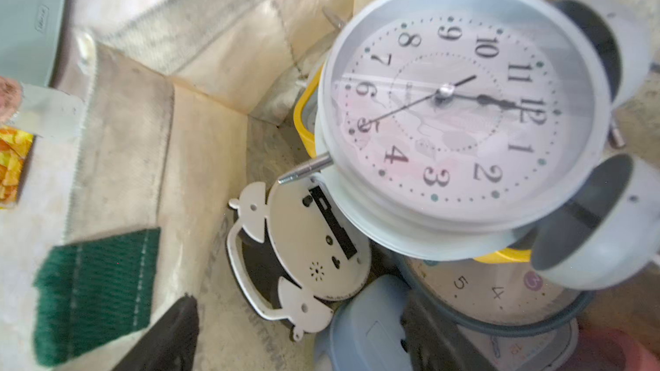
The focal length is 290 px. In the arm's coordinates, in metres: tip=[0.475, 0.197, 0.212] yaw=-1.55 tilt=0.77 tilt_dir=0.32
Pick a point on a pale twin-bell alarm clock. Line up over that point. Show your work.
Pale twin-bell alarm clock: at (459, 106)
Going straight down, the gripper lands at: (345, 271)
Error right in the picture ≈ 0.057 m
Error up in the picture ≈ 0.068 m
Picture right, in the arm's axes = (cos(yaw), sin(yaw)) = (cos(-1.55), sin(-1.55)) = (0.021, -1.000)
Picture up, in the arm's axes = (-sin(yaw), cos(yaw)) = (1.000, 0.021)
Move = error right × picture right + error up × picture up = 0.057 × (0.021, -1.000) + 0.068 × (1.000, 0.021) = (0.069, -0.056) m
New position = tip + move = (0.475, 0.197) + (0.069, -0.056) = (0.544, 0.141) m
Length of the move = √(0.069² + (-0.056)²) = 0.089 m
Lined up before moving (within 0.02 m)? 0.089 ≥ 0.02, so no
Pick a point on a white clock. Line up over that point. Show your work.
White clock: at (301, 237)
Going straight down, the gripper lands at: (345, 271)
Error right in the picture ≈ -0.027 m
Error up in the picture ≈ 0.019 m
Picture right, in the arm's axes = (cos(yaw), sin(yaw)) = (cos(-1.55), sin(-1.55)) = (0.021, -1.000)
Picture up, in the arm's axes = (-sin(yaw), cos(yaw)) = (1.000, 0.021)
Move = error right × picture right + error up × picture up = -0.027 × (0.021, -1.000) + 0.019 × (1.000, 0.021) = (0.018, 0.027) m
New position = tip + move = (0.475, 0.197) + (0.018, 0.027) = (0.493, 0.224) m
Length of the move = √(0.018² + 0.027²) = 0.032 m
Lined up before moving (within 0.02 m)? 0.032 ≥ 0.02, so no
